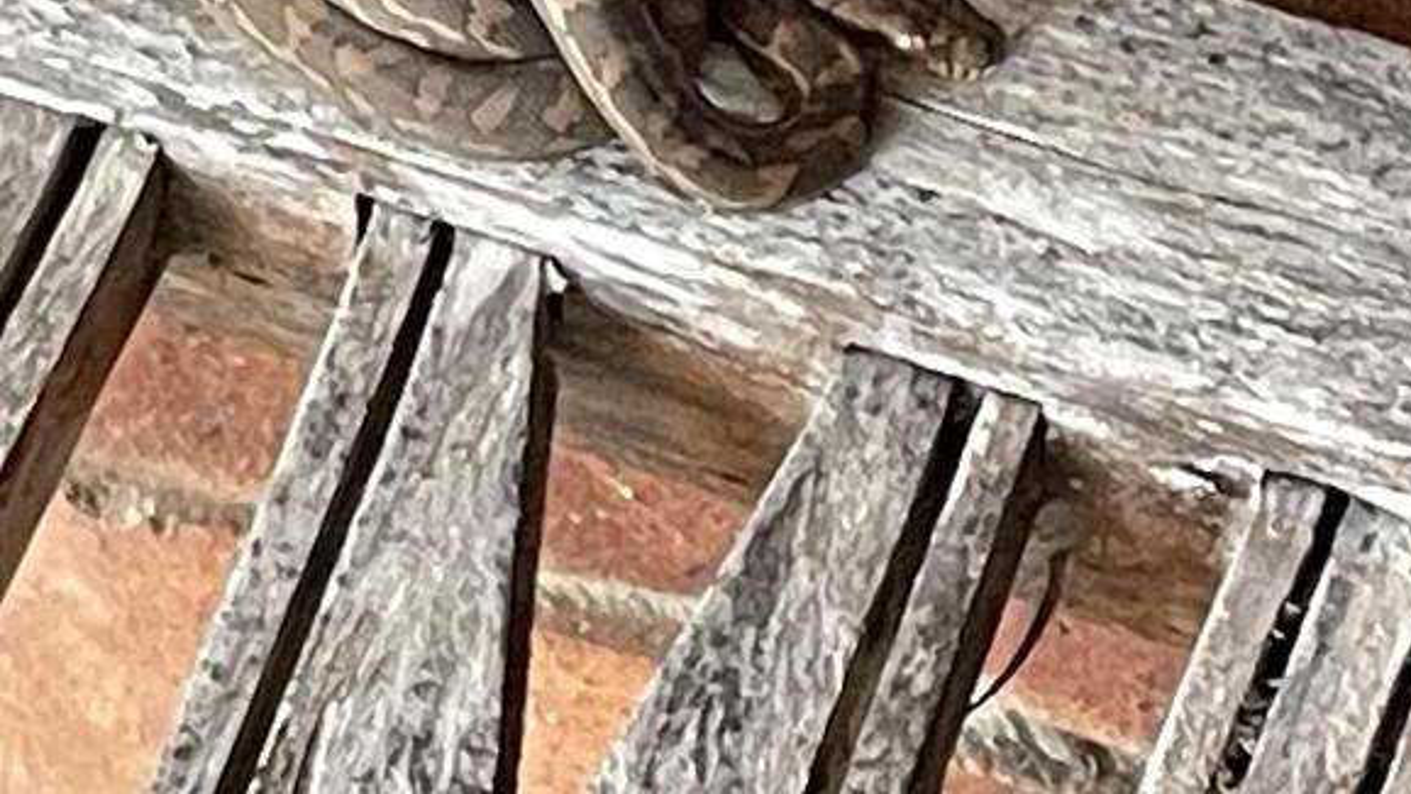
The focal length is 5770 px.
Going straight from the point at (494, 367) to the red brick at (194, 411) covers 0.37 m.
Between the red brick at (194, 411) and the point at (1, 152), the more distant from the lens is the red brick at (194, 411).
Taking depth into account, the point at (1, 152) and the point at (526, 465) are 0.18 m apart.
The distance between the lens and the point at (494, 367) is 1.57 m.
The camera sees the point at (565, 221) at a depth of 1.58 m.
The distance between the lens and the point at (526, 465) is 1.56 m.
